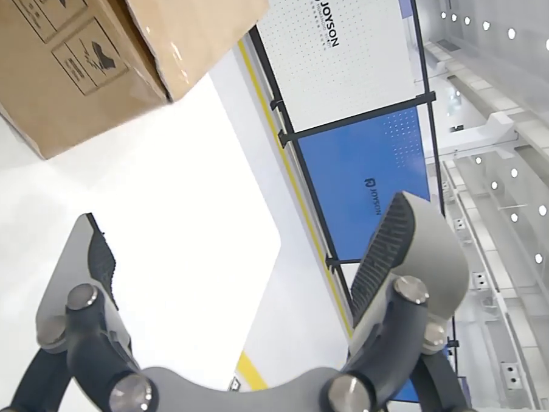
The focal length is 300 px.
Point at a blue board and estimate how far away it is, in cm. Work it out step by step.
Position in the image: (357, 165)
Edges: (319, 201), (426, 171)
Size in the image = sqrt((426 - 319)^2 + (201 - 171)^2) = 111 px
True size ≈ 95.8 cm
Depth = focal length * true size / size in the image = 300 * 95.8 / 111 = 258.9 cm
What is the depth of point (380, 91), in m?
2.174
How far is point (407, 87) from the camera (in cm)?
209.5
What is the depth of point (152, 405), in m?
0.056
